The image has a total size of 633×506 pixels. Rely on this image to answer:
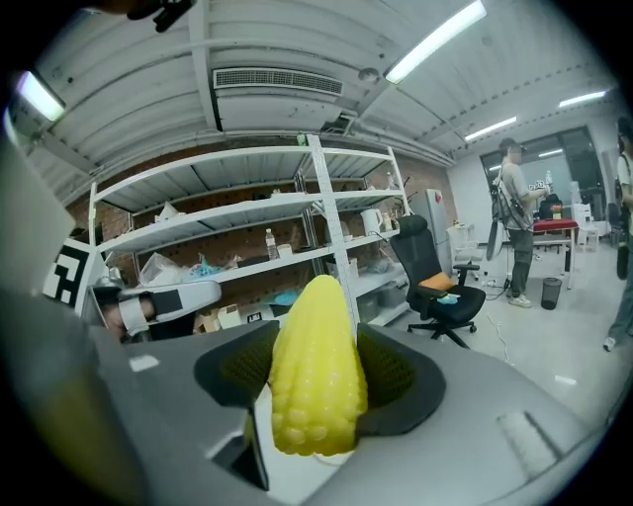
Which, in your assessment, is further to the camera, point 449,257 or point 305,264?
point 449,257

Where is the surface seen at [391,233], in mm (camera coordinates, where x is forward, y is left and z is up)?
(1350, -721, 160)

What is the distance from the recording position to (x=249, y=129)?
4.457 feet

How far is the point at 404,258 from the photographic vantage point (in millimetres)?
1096

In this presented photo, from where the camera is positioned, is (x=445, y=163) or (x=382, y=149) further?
(x=445, y=163)

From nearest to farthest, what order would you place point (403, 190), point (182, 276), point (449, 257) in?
1. point (182, 276)
2. point (403, 190)
3. point (449, 257)

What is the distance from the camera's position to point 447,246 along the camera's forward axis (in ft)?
6.177

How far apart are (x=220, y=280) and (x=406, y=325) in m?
1.720

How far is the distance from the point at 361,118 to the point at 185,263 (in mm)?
2731

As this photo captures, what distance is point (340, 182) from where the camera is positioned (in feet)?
6.070

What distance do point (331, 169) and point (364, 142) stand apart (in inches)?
43.08

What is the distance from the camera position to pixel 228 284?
4.513ft

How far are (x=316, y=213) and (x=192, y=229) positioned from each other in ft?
4.086

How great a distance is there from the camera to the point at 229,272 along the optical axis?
849mm

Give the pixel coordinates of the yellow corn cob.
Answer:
(317, 365)

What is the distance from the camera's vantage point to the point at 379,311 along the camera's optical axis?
140.8 centimetres

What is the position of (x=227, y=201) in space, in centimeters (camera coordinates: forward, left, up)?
(138.6, 93.3, 51.7)

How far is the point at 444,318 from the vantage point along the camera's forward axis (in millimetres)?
728
